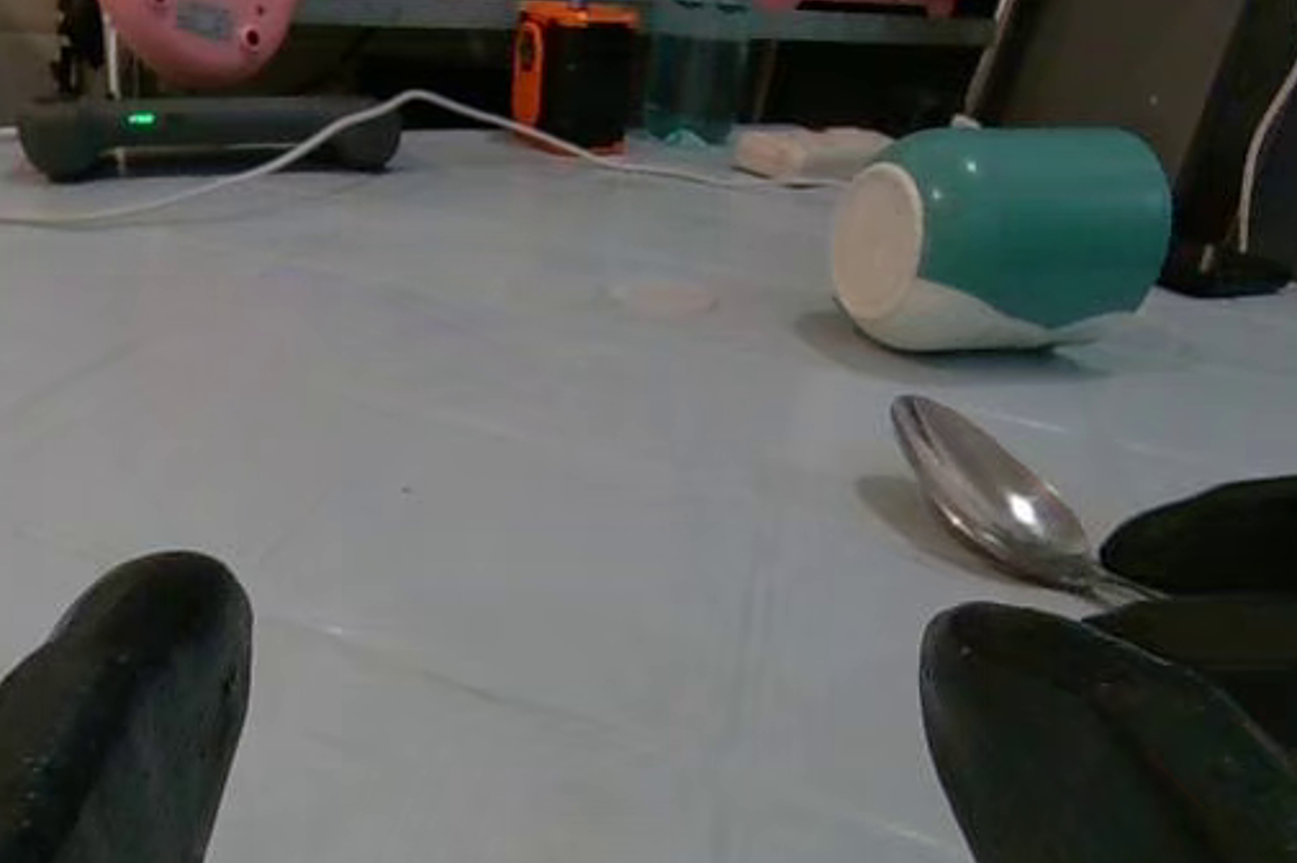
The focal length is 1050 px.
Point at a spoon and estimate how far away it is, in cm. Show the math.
Pixel: (982, 491)
Edge pixels: (983, 553), (1042, 481)
Size in pixels = √((1042 - 983)² + (553 - 481)²) = 93 px
Physical size ≈ 2.4 cm
Depth = focal length · physical size / size in pixels = 1050 · 2.4 / 93 = 27.1 cm
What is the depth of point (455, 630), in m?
0.232
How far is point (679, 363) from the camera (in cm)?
37.5
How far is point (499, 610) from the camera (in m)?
0.239
